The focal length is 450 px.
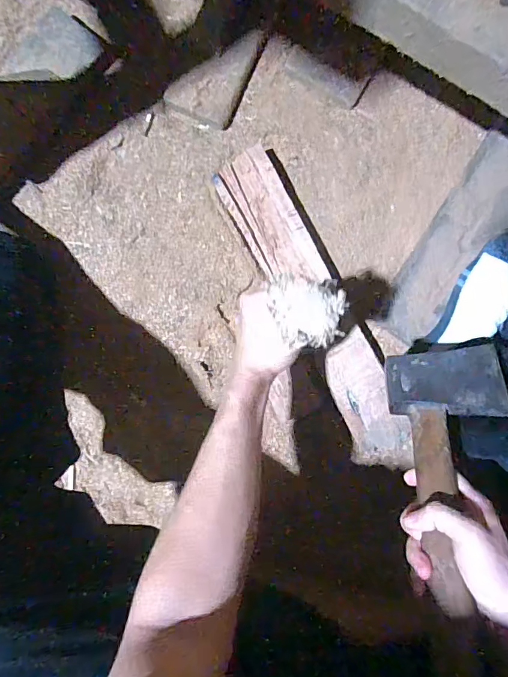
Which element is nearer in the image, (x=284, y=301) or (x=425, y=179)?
(x=284, y=301)

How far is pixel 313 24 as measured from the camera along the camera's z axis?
610mm

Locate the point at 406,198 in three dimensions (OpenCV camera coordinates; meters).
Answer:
(0.212, -0.195, 0.626)

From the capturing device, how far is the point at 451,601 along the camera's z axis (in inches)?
13.28

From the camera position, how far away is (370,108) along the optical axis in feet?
2.057

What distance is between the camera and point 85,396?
2.020 feet

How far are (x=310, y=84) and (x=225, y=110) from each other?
0.408ft

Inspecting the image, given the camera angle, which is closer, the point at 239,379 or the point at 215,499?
the point at 215,499

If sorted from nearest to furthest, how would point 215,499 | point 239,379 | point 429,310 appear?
1. point 215,499
2. point 239,379
3. point 429,310

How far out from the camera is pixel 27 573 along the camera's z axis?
35.5cm

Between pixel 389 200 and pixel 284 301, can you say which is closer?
pixel 284 301

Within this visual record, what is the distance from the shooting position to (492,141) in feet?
1.944

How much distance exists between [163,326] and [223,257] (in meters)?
0.127

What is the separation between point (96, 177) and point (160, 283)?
16.8cm

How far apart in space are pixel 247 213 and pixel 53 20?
376mm

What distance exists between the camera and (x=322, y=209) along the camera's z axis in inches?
25.02

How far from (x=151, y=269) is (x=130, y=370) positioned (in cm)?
14.7

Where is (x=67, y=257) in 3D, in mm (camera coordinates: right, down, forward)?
(-257, -111, 619)

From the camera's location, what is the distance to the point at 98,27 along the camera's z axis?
2.014ft

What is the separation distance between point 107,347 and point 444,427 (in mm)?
448

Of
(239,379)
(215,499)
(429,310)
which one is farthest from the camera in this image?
(429,310)

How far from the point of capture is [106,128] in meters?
0.631

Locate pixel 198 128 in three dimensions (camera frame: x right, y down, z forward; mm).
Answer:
(-77, -292, 622)
